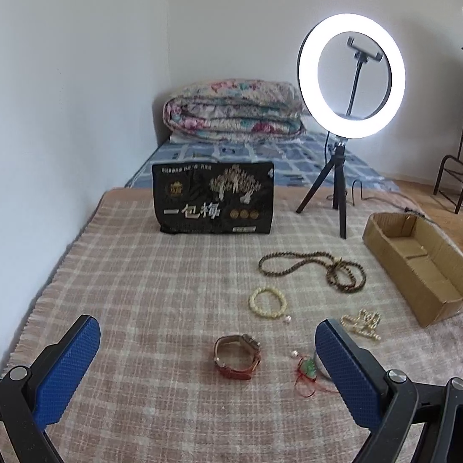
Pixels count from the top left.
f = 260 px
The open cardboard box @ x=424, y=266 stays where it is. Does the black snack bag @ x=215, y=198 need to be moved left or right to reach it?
right

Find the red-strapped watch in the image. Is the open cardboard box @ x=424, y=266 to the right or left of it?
right

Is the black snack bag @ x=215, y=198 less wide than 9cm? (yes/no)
No

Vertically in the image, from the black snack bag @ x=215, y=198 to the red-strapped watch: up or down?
down

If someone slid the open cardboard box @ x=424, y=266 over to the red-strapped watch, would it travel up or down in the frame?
down

